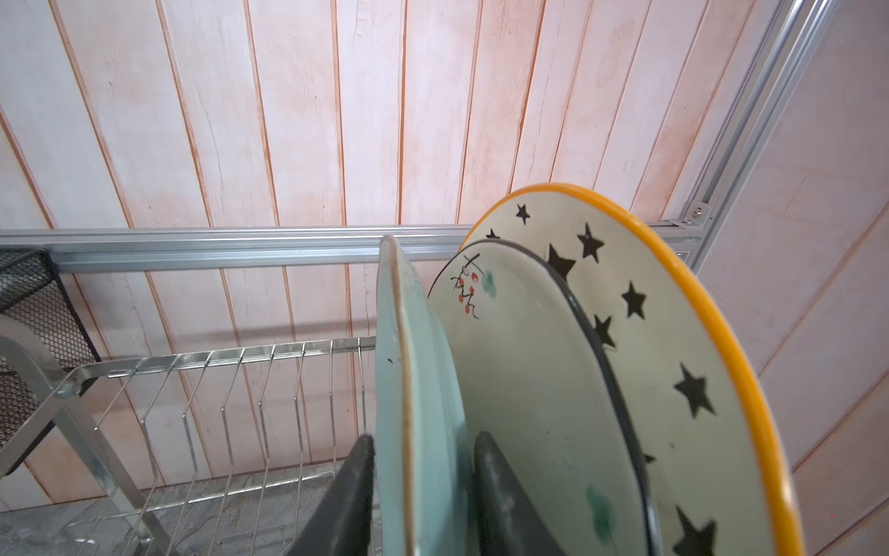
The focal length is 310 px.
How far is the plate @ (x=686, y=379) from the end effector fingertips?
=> About 0.076 meters straight-line.
